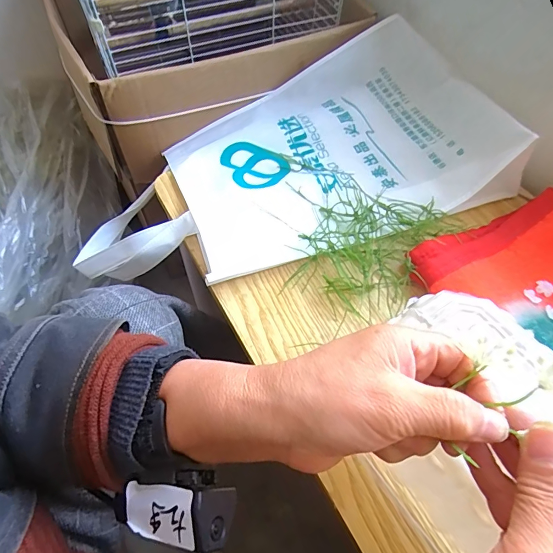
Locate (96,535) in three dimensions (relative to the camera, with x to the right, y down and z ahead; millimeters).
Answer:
(-164, 236, 356)

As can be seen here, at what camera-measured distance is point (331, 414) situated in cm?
17.5

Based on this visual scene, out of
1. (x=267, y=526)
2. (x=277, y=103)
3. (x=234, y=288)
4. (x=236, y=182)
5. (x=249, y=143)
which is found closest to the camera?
(x=234, y=288)

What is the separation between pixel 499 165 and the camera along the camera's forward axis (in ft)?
1.365

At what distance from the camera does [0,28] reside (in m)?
0.636

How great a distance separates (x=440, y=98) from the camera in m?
0.504

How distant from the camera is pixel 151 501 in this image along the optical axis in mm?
217

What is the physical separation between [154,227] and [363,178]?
0.254m

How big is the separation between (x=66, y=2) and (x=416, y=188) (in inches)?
23.39

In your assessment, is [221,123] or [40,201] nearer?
[221,123]

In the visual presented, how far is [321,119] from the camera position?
0.527m

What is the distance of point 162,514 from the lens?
0.211 meters

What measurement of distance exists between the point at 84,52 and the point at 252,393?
0.759m

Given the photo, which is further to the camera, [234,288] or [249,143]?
[249,143]

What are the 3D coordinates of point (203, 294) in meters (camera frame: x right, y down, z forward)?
(-0.088, 0.021, 0.465)

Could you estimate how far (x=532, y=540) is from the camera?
0.498 feet

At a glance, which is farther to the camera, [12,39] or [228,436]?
[12,39]

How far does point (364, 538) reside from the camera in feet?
0.954

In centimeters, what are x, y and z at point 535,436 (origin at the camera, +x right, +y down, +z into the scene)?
(11.5, 7.2, 17.6)

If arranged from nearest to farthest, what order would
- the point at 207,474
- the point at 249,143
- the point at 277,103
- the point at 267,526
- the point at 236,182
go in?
the point at 207,474
the point at 236,182
the point at 249,143
the point at 277,103
the point at 267,526

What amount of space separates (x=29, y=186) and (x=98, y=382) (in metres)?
0.519

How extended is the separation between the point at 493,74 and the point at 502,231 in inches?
8.43

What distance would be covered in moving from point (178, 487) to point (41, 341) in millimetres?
121
